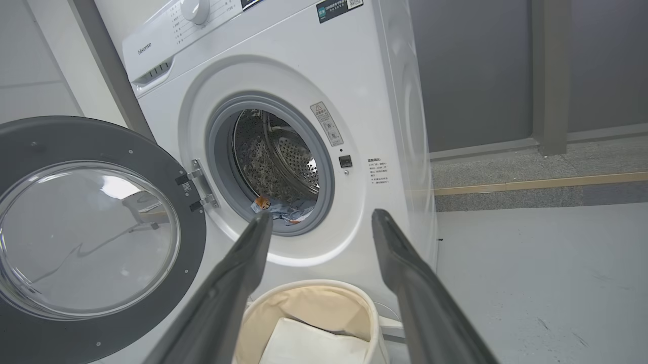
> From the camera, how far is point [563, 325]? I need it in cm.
Approximately 51.7 cm
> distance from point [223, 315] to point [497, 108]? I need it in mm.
Approximately 1397 mm
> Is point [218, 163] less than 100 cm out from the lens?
Yep
